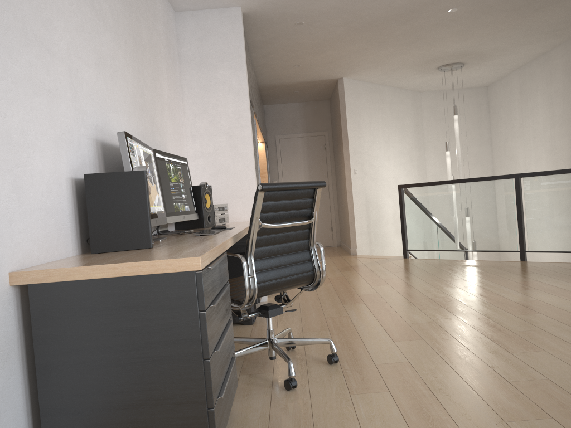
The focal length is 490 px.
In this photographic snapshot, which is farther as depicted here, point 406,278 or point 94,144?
point 406,278

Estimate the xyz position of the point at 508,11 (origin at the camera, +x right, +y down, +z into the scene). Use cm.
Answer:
(234, -213, 519)

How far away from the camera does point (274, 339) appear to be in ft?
8.68

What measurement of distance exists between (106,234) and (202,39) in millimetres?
2990

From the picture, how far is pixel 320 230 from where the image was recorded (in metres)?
9.12

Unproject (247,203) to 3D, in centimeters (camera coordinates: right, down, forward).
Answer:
(-35, -10, 453)

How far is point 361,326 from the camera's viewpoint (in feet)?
11.2

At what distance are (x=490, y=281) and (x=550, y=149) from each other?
348 centimetres

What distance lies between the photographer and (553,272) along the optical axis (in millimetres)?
4815

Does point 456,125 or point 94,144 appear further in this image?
point 456,125

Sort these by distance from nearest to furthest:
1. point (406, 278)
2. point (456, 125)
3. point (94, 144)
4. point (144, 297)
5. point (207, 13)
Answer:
point (144, 297)
point (94, 144)
point (207, 13)
point (406, 278)
point (456, 125)

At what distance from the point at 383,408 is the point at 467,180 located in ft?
14.8

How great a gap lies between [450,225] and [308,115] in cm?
383

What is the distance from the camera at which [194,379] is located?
1.53 metres

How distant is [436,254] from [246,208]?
387cm

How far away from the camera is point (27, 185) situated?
1683 mm

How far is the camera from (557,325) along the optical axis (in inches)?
120

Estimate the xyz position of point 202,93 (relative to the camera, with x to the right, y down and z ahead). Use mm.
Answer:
(-755, -1101, 4510)

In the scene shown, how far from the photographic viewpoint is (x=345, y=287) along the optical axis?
4902 millimetres

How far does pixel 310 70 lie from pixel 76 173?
5.29 meters

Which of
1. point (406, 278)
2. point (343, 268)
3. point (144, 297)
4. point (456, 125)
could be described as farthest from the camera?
point (456, 125)

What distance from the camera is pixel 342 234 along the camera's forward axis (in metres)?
8.79

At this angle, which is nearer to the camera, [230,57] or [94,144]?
[94,144]
